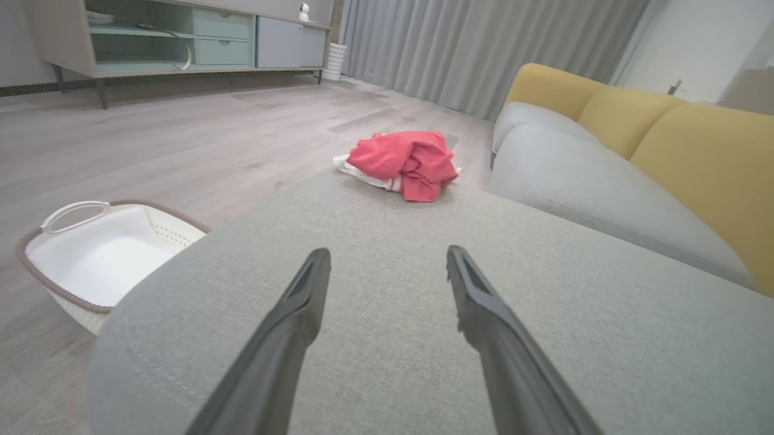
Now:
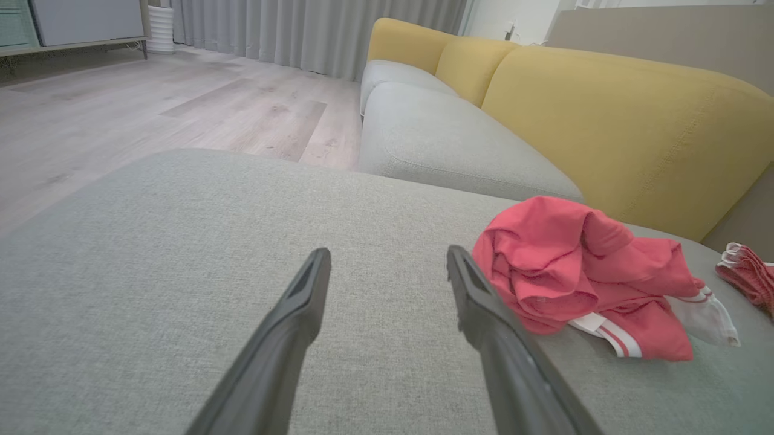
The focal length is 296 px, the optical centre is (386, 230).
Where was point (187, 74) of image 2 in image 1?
[348, 100]
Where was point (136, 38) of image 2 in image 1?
[316, 68]
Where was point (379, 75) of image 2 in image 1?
[519, 116]
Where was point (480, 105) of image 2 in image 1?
[629, 158]
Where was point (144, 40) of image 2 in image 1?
[321, 69]
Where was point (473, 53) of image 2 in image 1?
[627, 104]
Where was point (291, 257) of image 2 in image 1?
[476, 249]
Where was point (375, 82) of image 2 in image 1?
[514, 123]
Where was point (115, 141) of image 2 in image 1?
[295, 145]
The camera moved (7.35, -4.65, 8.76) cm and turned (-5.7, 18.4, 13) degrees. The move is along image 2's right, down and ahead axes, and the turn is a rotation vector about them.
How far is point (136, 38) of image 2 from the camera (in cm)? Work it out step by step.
Match in image 1: (316, 68)
Lens distortion: too large to triangulate
Depth ≈ 209.8 cm
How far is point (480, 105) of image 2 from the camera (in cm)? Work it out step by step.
Match in image 1: (629, 158)
Lens distortion: small
Corrected for the turn = (629, 158) rotated by (5.7, -18.4, -13) degrees = (484, 105)
Shift in x = 484 − 480 = 4 px, too small to triangulate
Depth ≈ 165.0 cm
